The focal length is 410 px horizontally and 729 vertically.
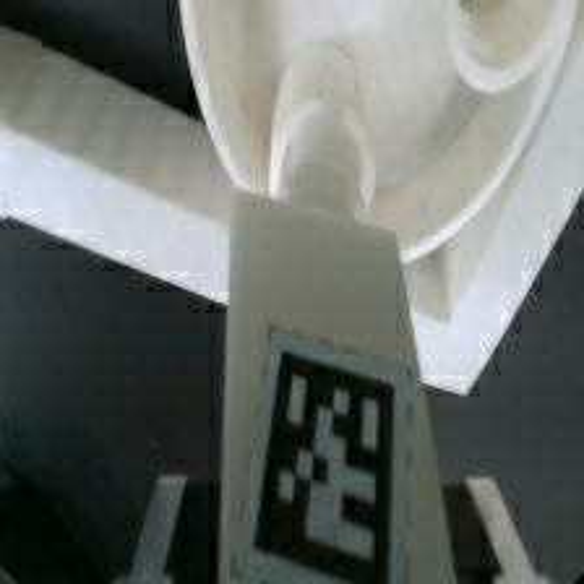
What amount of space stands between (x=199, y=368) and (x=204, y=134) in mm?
80

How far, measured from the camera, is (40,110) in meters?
0.130

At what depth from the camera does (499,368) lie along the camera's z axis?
0.662 ft

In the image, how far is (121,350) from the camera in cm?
20.3

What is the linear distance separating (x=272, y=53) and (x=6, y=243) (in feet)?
0.426

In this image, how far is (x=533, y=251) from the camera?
13.3 centimetres

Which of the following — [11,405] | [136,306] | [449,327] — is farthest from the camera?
[11,405]

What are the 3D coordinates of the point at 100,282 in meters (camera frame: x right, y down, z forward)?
(-0.088, -0.001, 0.186)

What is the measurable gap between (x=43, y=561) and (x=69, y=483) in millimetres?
38

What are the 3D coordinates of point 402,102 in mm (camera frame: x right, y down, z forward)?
(36, -35, 140)

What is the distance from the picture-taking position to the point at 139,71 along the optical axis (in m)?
0.146

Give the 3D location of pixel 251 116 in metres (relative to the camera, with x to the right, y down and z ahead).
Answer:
(-0.015, -0.032, 0.135)

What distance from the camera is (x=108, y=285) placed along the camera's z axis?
0.613 feet

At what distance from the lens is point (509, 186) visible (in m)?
0.126

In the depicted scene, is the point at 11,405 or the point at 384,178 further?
the point at 11,405

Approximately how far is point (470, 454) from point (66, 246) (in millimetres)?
212

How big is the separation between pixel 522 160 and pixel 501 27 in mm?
23

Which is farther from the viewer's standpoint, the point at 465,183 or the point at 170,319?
the point at 170,319

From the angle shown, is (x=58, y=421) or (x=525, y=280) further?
(x=58, y=421)

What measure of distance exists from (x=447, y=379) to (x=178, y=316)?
11.9 centimetres

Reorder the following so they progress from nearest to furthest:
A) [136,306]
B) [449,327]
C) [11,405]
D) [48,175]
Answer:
[48,175] → [449,327] → [136,306] → [11,405]

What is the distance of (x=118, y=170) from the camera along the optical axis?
0.425 ft

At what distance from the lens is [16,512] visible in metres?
0.252
